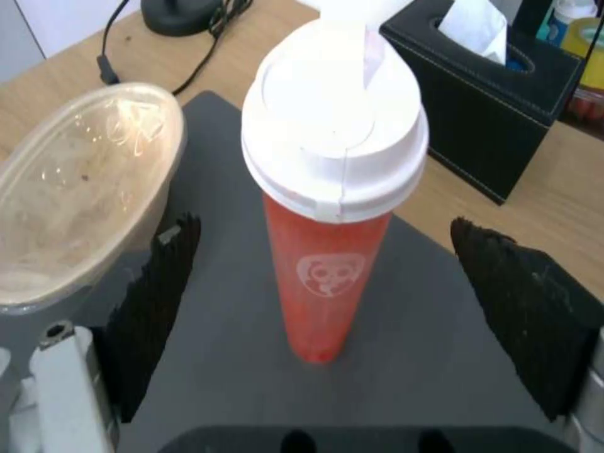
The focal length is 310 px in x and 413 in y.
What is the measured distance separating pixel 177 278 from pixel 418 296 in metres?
0.254

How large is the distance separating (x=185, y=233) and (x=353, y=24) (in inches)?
3.63

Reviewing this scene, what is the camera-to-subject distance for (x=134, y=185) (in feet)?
1.079

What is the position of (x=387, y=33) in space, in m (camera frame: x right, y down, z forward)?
(0.102, -0.177, 0.366)

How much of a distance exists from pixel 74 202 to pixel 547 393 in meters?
0.368

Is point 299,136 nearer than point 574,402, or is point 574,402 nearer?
point 574,402

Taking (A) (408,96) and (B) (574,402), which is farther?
(A) (408,96)

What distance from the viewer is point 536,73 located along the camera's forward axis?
332 mm

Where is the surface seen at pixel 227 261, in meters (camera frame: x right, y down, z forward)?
(-0.076, 0.025, 0.307)

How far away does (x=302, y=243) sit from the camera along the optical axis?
5.68 inches

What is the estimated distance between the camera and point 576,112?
0.587 m

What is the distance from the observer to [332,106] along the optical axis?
122 millimetres

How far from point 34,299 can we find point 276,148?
20.5 cm

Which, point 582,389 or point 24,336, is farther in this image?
point 24,336

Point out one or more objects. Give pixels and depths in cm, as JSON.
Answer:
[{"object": "beige pulp bowl", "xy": [70, 188], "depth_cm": 29.9}, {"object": "cup", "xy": [327, 264], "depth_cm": 15.2}, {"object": "black tissue box", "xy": [497, 114], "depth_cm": 32.1}]

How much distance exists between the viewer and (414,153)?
126 mm

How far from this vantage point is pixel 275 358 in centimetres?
26.4

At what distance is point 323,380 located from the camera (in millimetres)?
257
